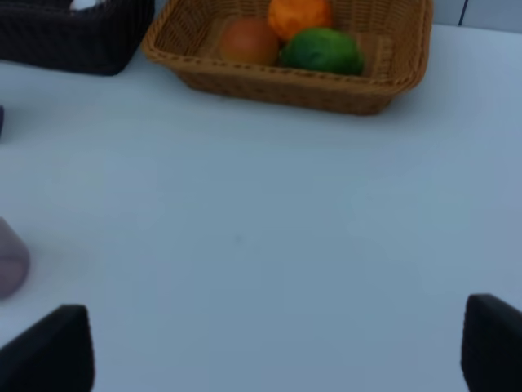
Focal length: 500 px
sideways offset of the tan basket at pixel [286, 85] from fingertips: 3.4 centimeters right
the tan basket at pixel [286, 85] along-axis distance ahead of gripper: 42.1 centimeters
